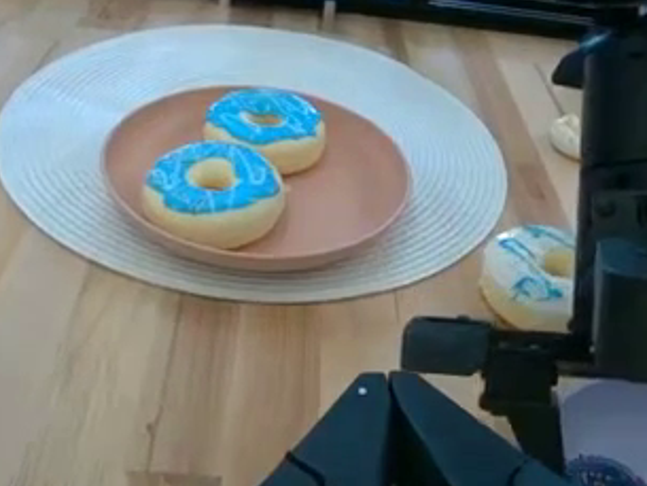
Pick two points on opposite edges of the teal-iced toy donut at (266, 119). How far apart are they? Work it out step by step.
Actual size ≈ 8.1 cm
Edge pixels: (217, 101), (323, 149)
Size in the image = √((323 - 217)² + (149 - 101)²) = 116 px
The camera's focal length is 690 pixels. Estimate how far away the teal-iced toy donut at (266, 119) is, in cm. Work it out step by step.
Depth = focal length · actual size / size in the image = 690 · 8.1 / 116 = 48.2 cm
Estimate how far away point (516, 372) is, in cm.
24.9
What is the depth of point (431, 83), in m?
0.616
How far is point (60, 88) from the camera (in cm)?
52.6
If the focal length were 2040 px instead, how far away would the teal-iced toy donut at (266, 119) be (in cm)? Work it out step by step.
Depth = focal length · actual size / size in the image = 2040 · 8.1 / 116 = 142.4 cm
